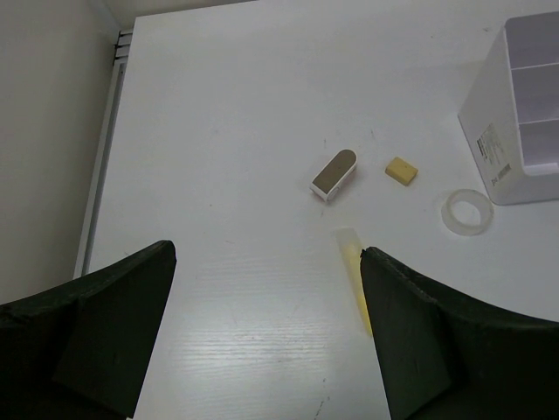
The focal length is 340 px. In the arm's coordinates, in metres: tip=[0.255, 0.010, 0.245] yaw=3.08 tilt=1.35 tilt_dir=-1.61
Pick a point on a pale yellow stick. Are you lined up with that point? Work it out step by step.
Pale yellow stick: pixel (352, 254)
Going straight down, the gripper lands at: (295, 330)
Error right in the image ≈ 0.065 m
Error up in the image ≈ 0.082 m
Image right, in the arm's axes = (cos(yaw), sin(yaw)) = (cos(3.08), sin(3.08)) = (-0.998, 0.062)
Image up, in the arm's axes = (-sin(yaw), cos(yaw)) = (-0.062, -0.998)
Move = error right × image right + error up × image up = 0.065 × (-0.998, 0.062) + 0.082 × (-0.062, -0.998) = (-0.070, -0.078) m
Goal = tip + move = (0.255, 0.010) + (-0.070, -0.078) = (0.185, -0.068) m
Distance to move = √((-0.070)² + (-0.078)²) = 0.105 m
Lined up (within 0.02 m)? 0.105 ≥ 0.02, so no
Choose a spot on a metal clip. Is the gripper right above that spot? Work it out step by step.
Metal clip: pixel (334, 174)
Going straight down, the gripper lands at: (295, 330)
Error right in the image ≈ 0.049 m
Error up in the image ≈ 0.166 m
Image right, in the arm's axes = (cos(yaw), sin(yaw)) = (cos(3.08), sin(3.08)) = (-0.998, 0.062)
Image up, in the arm's axes = (-sin(yaw), cos(yaw)) = (-0.062, -0.998)
Move = error right × image right + error up × image up = 0.049 × (-0.998, 0.062) + 0.166 × (-0.062, -0.998) = (-0.059, -0.163) m
Goal = tip + move = (0.255, 0.010) + (-0.059, -0.163) = (0.196, -0.153) m
Distance to move = √((-0.059)² + (-0.163)²) = 0.173 m
Lined up (within 0.02 m)? 0.173 ≥ 0.02, so no
